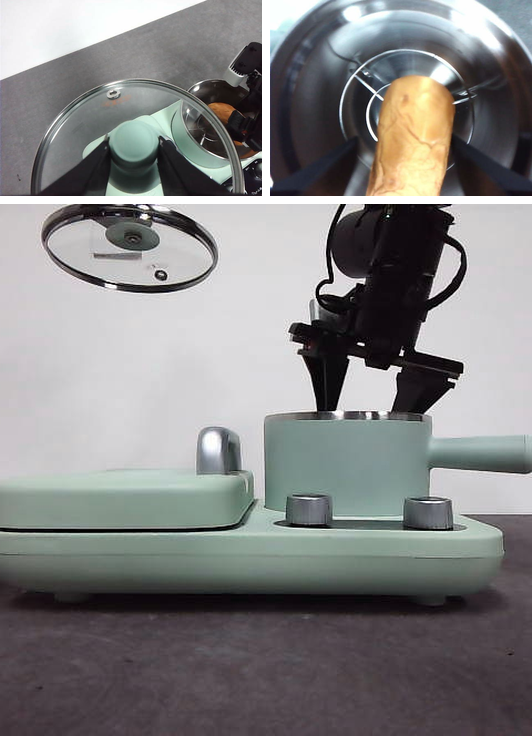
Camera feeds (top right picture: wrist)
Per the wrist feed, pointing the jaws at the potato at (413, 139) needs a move up.
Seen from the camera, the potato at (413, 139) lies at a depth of 0.10 meters.
